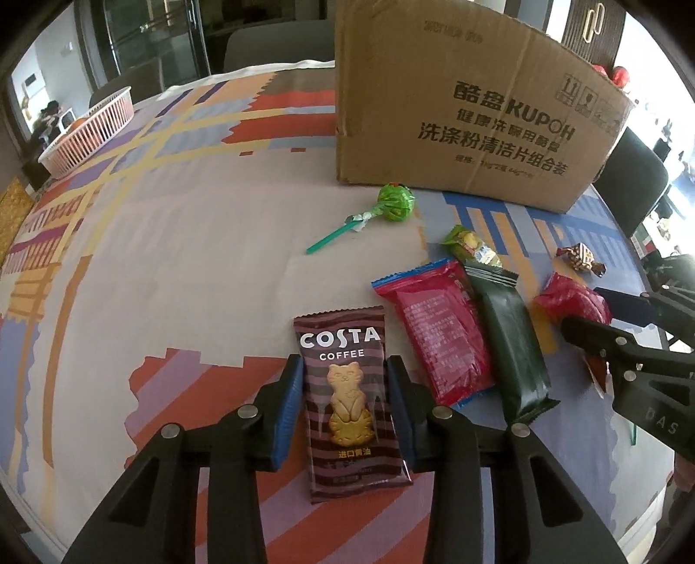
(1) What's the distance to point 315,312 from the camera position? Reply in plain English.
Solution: Measured from the camera, point 315,312 is 14.2cm away.
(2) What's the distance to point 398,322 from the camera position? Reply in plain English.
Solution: The camera is separated from point 398,322 by 14.0cm.
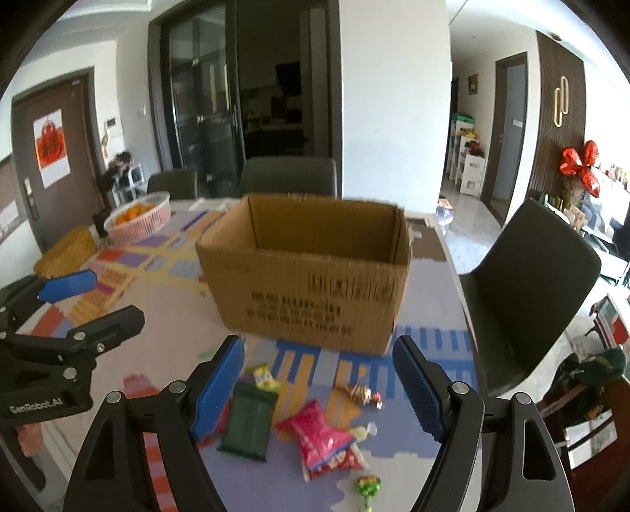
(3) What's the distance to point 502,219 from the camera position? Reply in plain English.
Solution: Measured from the camera, point 502,219 is 225.9cm away.
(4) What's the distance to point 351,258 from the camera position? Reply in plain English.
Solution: The camera is separated from point 351,258 by 38.1cm.
